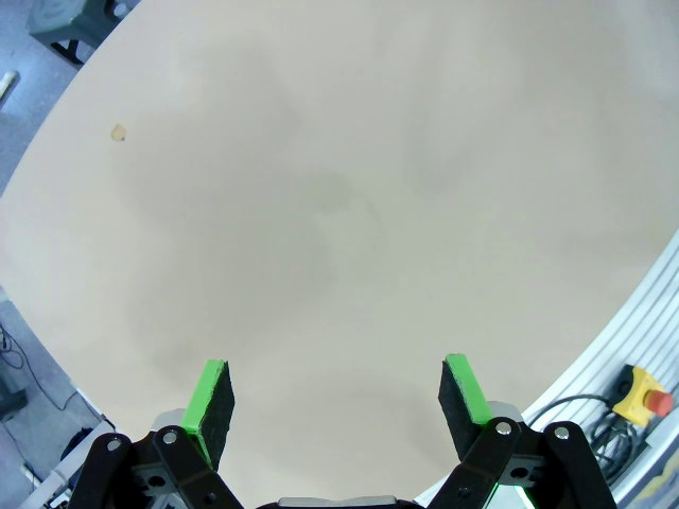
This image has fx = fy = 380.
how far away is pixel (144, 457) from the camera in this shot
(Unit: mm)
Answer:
Roughly 86 mm from the viewpoint.
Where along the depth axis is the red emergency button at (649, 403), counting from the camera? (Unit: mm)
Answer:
419 mm, roughly.
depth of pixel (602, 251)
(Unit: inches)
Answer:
About 13.0 in from the camera.
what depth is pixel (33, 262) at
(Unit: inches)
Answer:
The camera is 13.4 in from pixel (33, 262).
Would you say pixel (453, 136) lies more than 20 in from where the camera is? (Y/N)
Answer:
N
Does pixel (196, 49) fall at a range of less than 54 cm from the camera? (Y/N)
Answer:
Y
